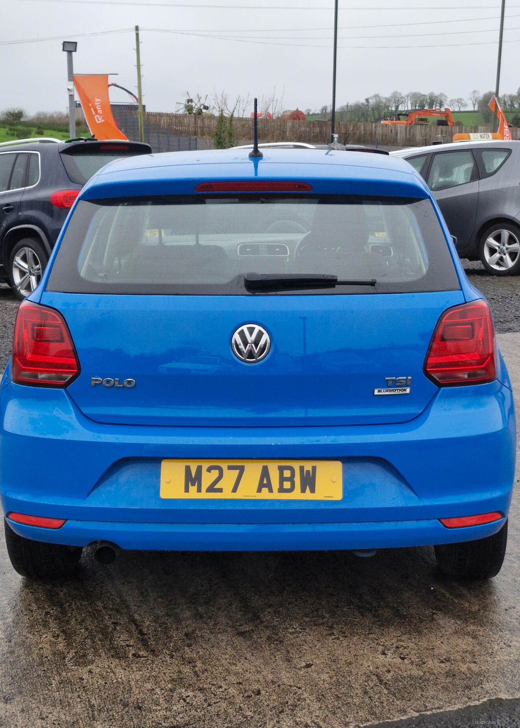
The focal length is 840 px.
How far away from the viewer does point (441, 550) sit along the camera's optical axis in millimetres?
3145

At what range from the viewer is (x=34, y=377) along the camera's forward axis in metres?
2.72

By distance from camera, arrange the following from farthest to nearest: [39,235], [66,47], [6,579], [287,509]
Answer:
[66,47]
[39,235]
[6,579]
[287,509]

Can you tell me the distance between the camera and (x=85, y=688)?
2517 mm

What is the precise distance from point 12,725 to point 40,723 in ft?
0.25

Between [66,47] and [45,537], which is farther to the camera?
[66,47]

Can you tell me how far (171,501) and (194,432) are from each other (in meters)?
0.22

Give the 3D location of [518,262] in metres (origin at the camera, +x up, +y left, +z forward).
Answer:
(1.40, -3.54, 11.51)

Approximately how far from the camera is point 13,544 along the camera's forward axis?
3.09 metres

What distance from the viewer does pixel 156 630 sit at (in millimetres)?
2858

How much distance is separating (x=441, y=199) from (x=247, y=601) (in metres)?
9.71

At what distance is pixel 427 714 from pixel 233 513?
793 mm

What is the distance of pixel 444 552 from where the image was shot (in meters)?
3.14

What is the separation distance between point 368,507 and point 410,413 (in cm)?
33

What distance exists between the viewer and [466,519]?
2.69 m

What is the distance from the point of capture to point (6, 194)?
34.1ft

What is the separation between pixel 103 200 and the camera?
2853 millimetres

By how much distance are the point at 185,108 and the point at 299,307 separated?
2071 inches

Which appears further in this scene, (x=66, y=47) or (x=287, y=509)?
(x=66, y=47)

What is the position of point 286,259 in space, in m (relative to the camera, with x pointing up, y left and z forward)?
(0.34, -0.08, 2.70)

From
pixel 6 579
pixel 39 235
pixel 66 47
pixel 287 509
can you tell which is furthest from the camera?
pixel 66 47

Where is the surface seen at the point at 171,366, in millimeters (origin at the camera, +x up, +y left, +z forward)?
(-7, 272, 2587)

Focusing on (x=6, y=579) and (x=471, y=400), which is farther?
(x=6, y=579)
